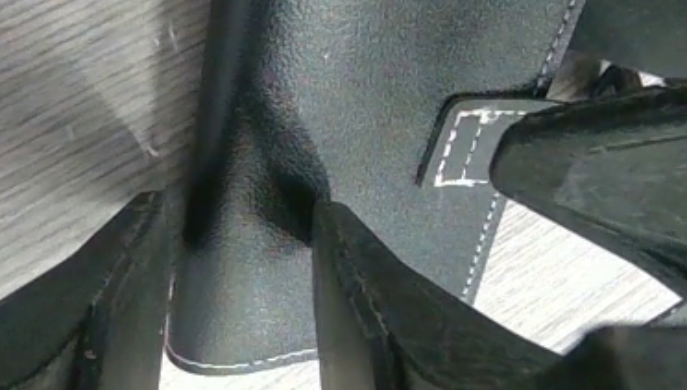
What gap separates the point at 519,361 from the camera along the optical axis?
0.08 meters

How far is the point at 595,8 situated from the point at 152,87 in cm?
9.1

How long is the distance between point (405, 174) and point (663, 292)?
0.18m

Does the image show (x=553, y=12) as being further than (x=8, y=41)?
Yes

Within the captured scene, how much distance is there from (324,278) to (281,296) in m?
0.04

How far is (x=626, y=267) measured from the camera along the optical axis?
0.900 feet

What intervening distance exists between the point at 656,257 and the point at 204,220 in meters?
0.08

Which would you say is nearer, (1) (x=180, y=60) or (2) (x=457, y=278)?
(1) (x=180, y=60)

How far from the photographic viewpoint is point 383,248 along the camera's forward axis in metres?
0.12

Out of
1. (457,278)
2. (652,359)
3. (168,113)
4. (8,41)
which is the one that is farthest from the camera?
(457,278)

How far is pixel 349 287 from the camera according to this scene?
10.1 centimetres

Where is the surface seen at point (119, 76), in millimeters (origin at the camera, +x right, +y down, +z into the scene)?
(-39, -20, 134)

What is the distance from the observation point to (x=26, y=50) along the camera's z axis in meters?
0.12

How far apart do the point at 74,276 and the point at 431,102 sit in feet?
0.25

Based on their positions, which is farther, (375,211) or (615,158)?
(375,211)

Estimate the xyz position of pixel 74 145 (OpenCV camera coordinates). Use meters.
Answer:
(-0.048, -0.009, 0.136)

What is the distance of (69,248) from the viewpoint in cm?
14.8

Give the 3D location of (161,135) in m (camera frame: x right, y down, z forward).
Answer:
(-0.034, -0.011, 0.145)

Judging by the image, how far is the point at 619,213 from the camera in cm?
13.1

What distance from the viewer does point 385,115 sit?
0.485ft

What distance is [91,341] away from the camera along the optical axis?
0.264ft

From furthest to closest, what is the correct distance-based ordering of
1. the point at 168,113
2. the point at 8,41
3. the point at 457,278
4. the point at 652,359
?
the point at 457,278 → the point at 168,113 → the point at 8,41 → the point at 652,359

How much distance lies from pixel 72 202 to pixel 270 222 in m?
0.04
